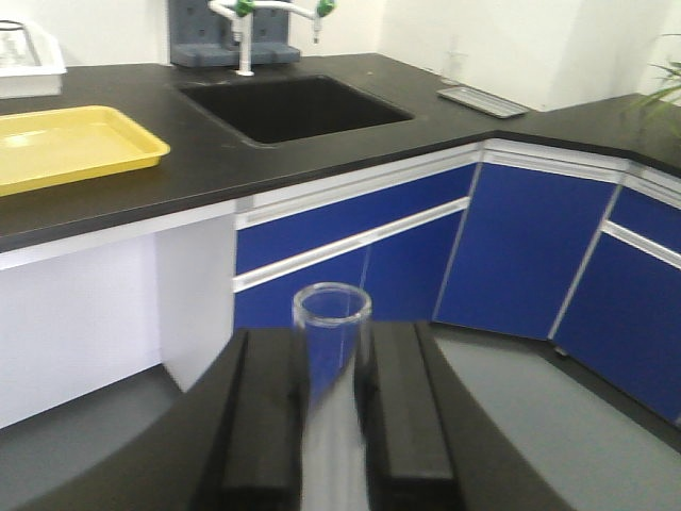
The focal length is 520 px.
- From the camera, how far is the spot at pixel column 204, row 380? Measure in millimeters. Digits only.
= 96
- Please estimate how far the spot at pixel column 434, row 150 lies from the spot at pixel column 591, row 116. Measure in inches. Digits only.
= 26.1
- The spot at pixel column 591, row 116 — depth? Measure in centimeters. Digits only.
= 160.1
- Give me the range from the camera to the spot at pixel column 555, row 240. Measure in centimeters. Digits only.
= 155.1
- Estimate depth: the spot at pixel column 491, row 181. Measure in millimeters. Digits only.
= 1479
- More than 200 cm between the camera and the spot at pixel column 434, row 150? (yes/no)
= no
